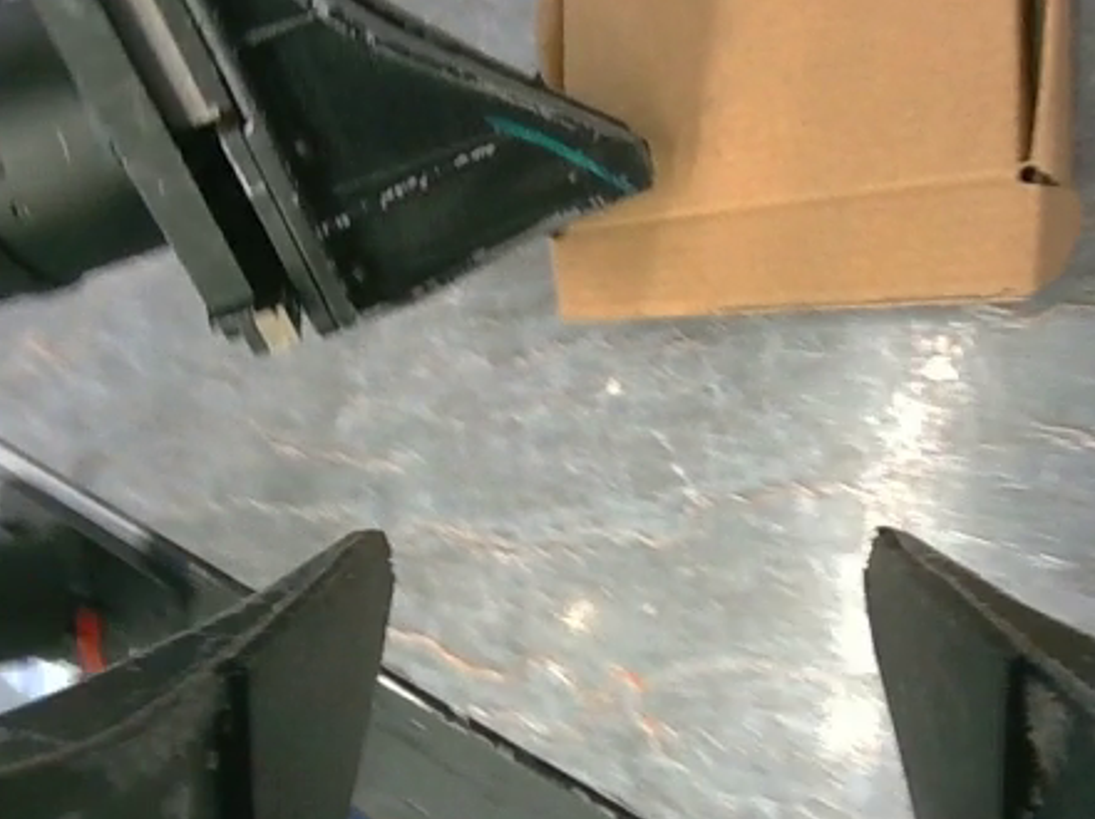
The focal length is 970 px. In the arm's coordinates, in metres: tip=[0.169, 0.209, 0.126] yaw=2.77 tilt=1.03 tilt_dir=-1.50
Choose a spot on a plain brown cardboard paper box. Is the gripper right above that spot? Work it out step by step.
Plain brown cardboard paper box: at (828, 26)
Spot straight below the gripper: (891, 506)
Error right in the image ≈ -0.001 m
Error up in the image ≈ 0.110 m
Image right, in the arm's axes = (cos(yaw), sin(yaw)) = (cos(2.77), sin(2.77)) = (-0.932, 0.363)
Image up, in the arm's axes = (-sin(yaw), cos(yaw)) = (-0.363, -0.932)
Move = error right * image right + error up * image up = -0.001 * (-0.932, 0.363) + 0.110 * (-0.363, -0.932) = (-0.039, -0.103) m
New position = tip + move = (0.169, 0.209) + (-0.039, -0.103) = (0.130, 0.106) m
Distance to move = sqrt((-0.039)^2 + (-0.103)^2) = 0.110 m
Lined up (within 0.02 m)? 0.110 >= 0.02, so no
